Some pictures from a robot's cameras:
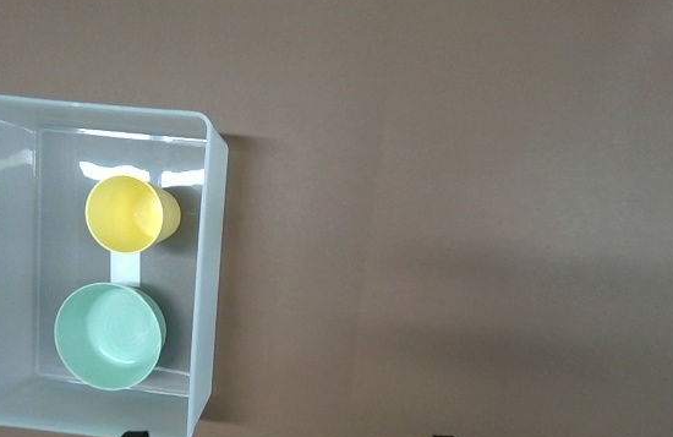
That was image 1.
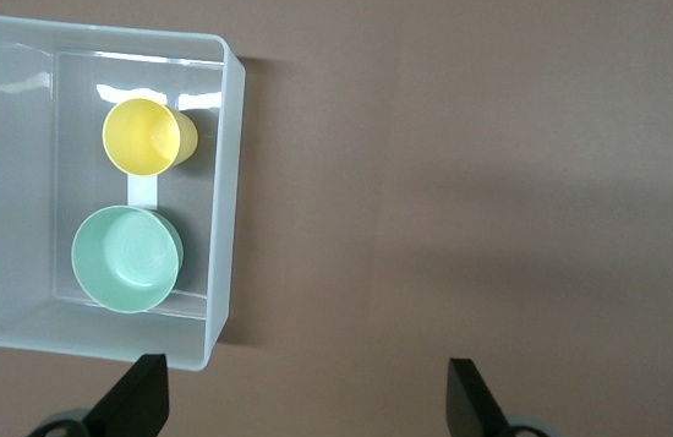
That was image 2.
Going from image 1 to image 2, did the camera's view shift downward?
yes
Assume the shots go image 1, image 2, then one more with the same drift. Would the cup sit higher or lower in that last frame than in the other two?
higher
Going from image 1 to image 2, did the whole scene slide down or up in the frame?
up
